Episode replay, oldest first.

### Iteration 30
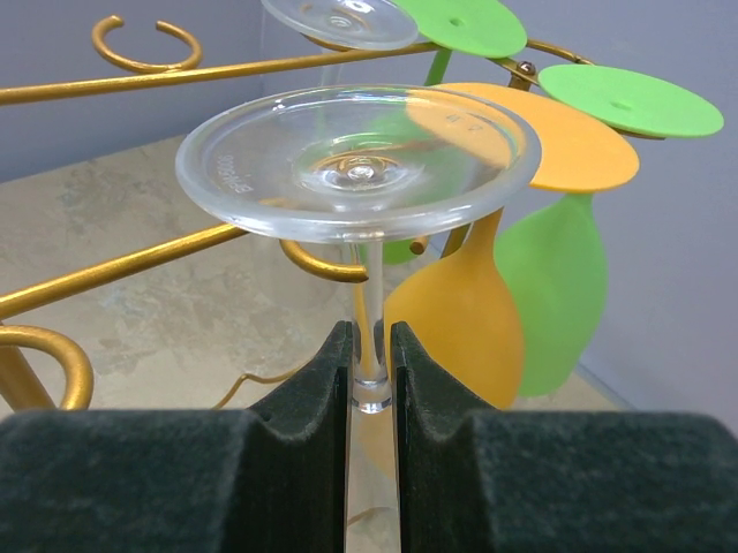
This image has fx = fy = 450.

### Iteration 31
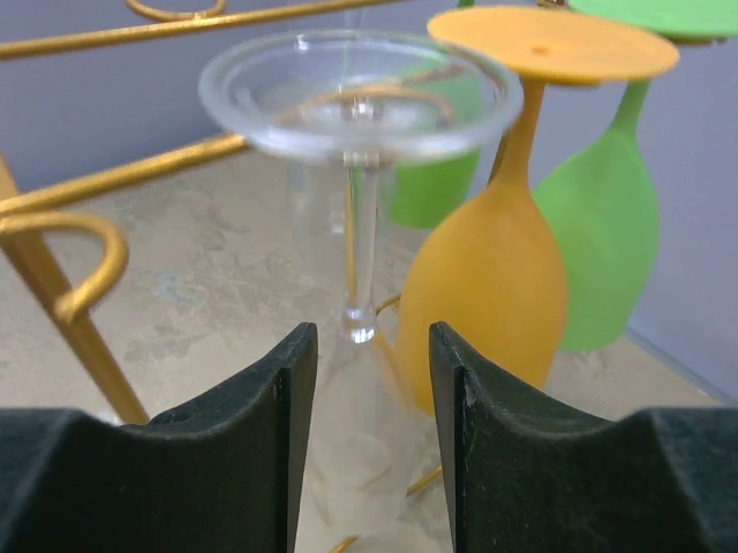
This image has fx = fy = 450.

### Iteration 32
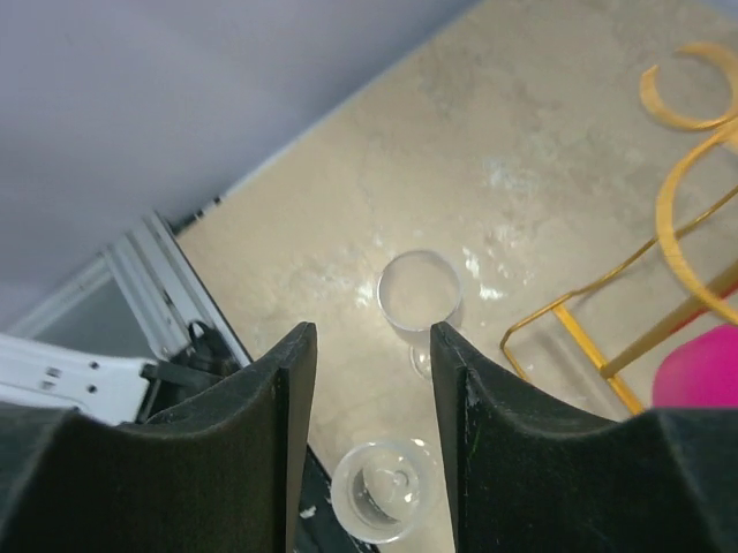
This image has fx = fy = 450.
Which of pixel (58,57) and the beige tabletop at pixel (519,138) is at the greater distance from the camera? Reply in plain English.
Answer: The beige tabletop at pixel (519,138) is the farther one.
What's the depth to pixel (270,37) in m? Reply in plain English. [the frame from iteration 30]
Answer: 0.694 m.
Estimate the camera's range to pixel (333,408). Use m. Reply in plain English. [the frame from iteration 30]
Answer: The camera is 0.082 m from pixel (333,408).
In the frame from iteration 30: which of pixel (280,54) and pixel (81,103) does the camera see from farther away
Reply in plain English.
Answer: Pixel (280,54), by depth.
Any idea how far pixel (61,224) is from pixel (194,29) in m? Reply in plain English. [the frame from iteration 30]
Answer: They're about 0.322 m apart.
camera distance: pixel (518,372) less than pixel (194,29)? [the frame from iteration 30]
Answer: Yes
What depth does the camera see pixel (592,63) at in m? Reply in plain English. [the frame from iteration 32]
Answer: Approximately 0.560 m.
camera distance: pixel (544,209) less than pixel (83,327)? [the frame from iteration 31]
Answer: No
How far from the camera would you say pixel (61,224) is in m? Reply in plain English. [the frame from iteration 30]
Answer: 0.507 m.
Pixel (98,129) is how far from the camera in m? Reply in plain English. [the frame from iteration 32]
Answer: 0.483 m or so.
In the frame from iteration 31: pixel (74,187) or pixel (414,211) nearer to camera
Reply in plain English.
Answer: Should be pixel (74,187).
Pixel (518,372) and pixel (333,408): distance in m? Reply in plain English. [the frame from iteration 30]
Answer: That's roughly 0.144 m.
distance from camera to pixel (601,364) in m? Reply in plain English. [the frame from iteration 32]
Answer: Approximately 0.399 m.
